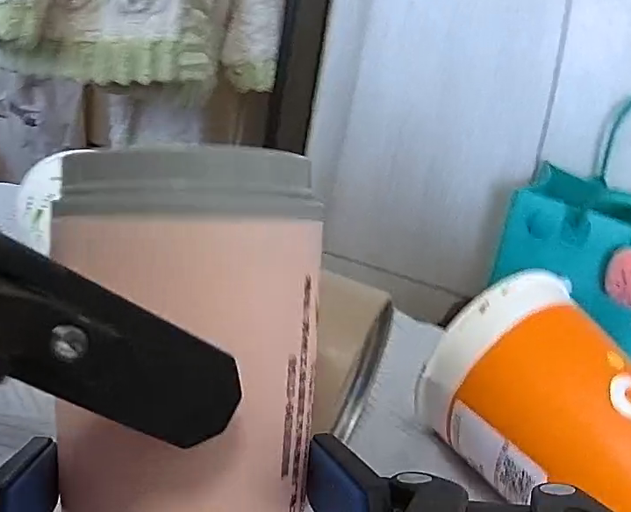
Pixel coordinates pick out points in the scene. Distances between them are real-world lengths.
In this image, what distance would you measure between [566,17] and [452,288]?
450 millimetres

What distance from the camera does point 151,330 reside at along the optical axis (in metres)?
0.079

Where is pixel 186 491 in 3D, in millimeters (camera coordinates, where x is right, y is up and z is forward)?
(-21, -40, 105)

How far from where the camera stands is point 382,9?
93.8cm

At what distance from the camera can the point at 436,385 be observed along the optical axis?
0.254m

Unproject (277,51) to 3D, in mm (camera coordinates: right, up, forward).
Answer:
(-48, 309, 960)

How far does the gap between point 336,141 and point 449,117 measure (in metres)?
0.181

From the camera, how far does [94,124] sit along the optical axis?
1.280 m

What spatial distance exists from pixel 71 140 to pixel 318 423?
122.3 centimetres

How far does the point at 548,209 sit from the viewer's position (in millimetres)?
749

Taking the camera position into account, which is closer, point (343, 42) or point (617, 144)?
point (617, 144)

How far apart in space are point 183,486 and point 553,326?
0.600 feet

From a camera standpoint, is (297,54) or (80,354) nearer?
(80,354)

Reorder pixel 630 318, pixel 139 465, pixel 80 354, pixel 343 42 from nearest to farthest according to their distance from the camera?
pixel 80 354
pixel 139 465
pixel 630 318
pixel 343 42

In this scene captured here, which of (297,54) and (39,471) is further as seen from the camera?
(297,54)

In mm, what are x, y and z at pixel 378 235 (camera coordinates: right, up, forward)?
(100, 33, 1030)

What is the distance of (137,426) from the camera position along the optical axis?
3.19 inches

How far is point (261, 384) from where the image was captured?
10.8 centimetres

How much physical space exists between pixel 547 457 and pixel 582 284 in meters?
0.594

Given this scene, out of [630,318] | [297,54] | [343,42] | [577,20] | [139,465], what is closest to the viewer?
[139,465]

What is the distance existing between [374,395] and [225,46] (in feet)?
2.467

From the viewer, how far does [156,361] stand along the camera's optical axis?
0.079m

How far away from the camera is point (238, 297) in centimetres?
10.3
